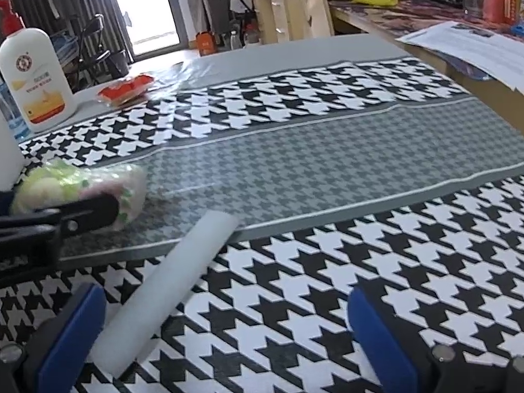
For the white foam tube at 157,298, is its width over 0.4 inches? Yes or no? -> Yes.
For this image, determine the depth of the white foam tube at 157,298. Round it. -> About 6 inches.
